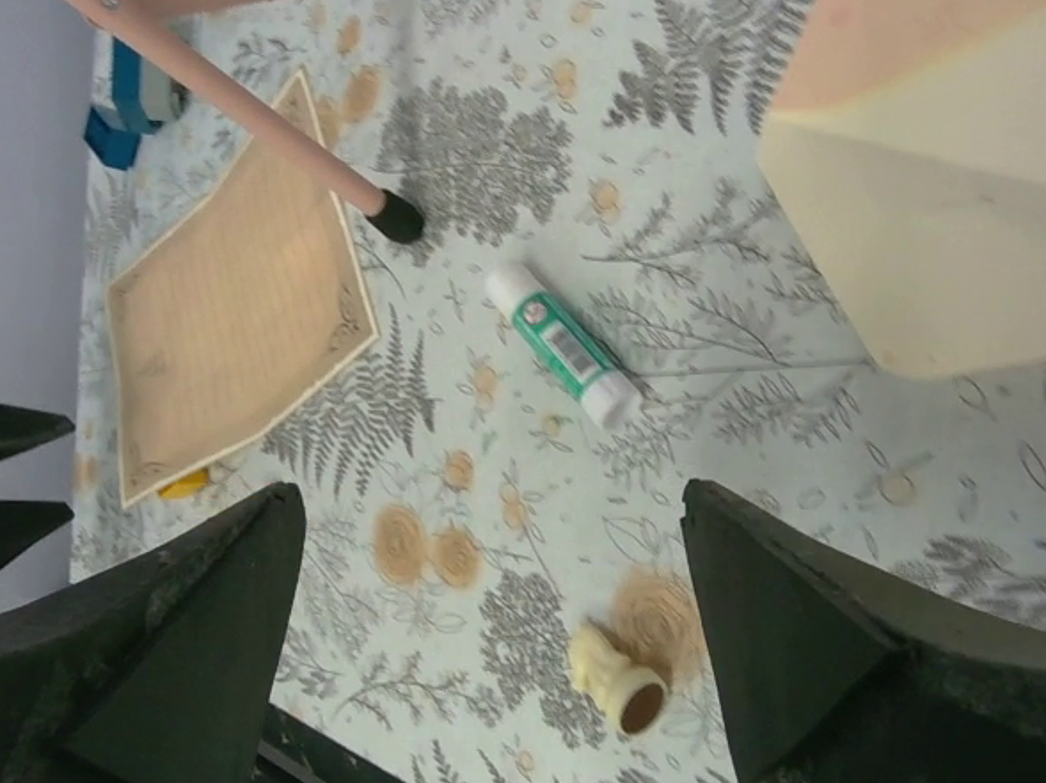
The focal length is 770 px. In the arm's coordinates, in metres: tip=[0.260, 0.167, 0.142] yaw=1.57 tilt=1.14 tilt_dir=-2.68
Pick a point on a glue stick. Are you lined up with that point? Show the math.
Glue stick: at (569, 350)
Going straight down, the gripper lands at: (789, 481)
Offset right in the picture ≈ -0.074 m
Offset up in the picture ≈ 0.048 m
Picture right, in the arm's axes = (cos(yaw), sin(yaw)) = (cos(1.57), sin(1.57)) = (0.001, 1.000)
Picture up, in the arm's axes = (-sin(yaw), cos(yaw)) = (-1.000, 0.001)
Move = offset right × picture right + offset up × picture up = -0.074 × (0.001, 1.000) + 0.048 × (-1.000, 0.001) = (-0.048, -0.074) m
Goal = tip + move = (0.260, 0.167) + (-0.048, -0.074) = (0.212, 0.093) m
Length of the move = √((-0.048)² + (-0.074)²) = 0.088 m
Lined up (within 0.02 m)? 0.088 ≥ 0.02, so no
